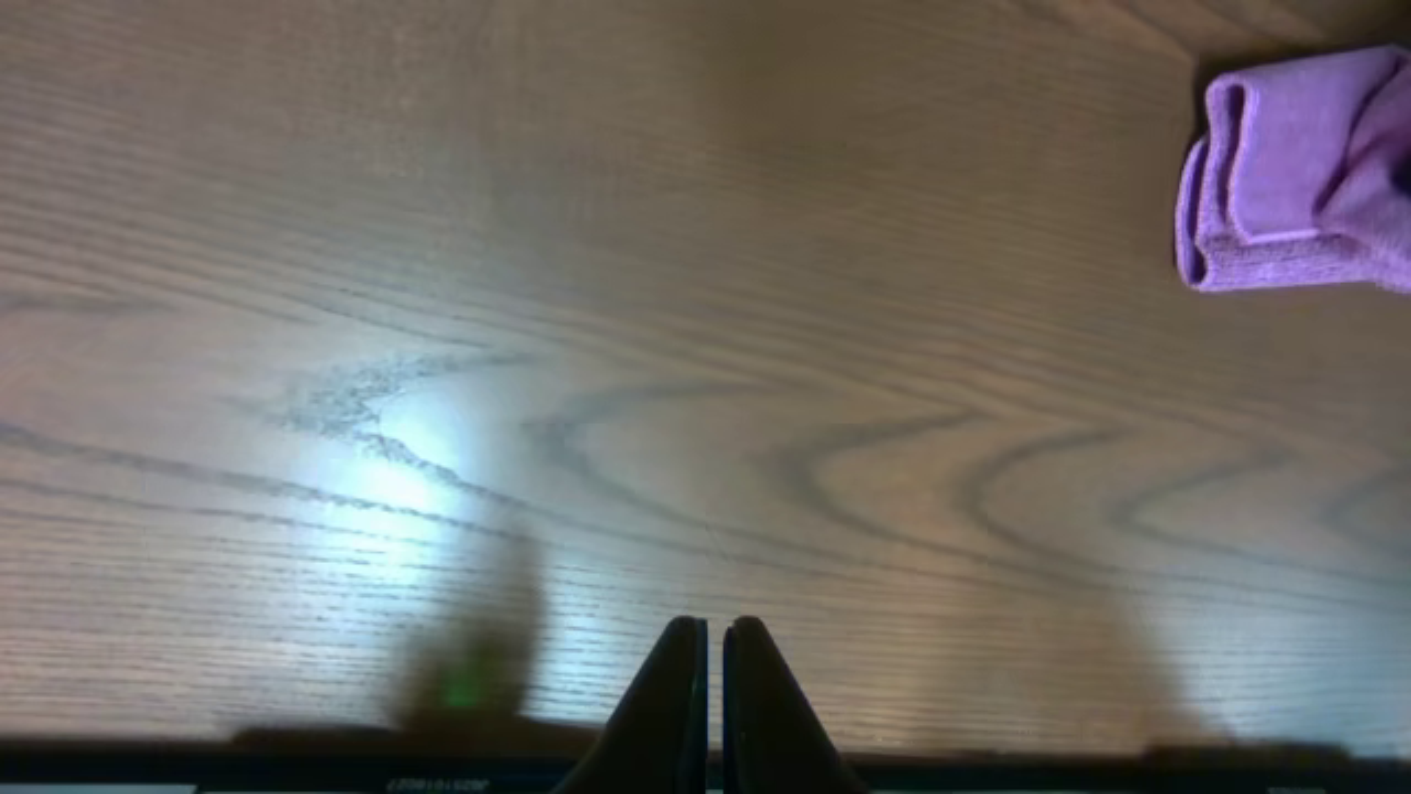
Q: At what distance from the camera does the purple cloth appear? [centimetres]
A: roughly 33.4 centimeters
